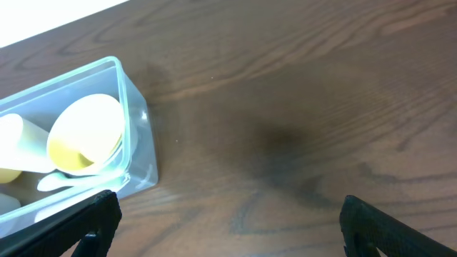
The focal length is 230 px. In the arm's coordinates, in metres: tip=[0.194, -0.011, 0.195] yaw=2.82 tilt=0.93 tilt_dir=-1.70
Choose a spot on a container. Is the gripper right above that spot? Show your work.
Container: pixel (40, 103)
Spot straight below the gripper: (268, 236)
Offset right in the image ≈ -0.323 m
Offset up in the image ≈ 0.178 m
Image right, in the arm's axes = (cos(yaw), sin(yaw)) = (cos(2.82), sin(2.82)) = (-0.949, 0.316)
Image up, in the arm's axes = (-sin(yaw), cos(yaw)) = (-0.316, -0.949)
Move = offset right × image right + offset up × image up = -0.323 × (-0.949, 0.316) + 0.178 × (-0.316, -0.949) = (0.250, -0.271) m
Target = tip + move = (0.194, -0.011) + (0.250, -0.271) = (0.444, -0.282) m
Length of the move = √(0.250² + (-0.271)²) = 0.369 m
Lined up (within 0.02 m)? 0.369 ≥ 0.02, so no
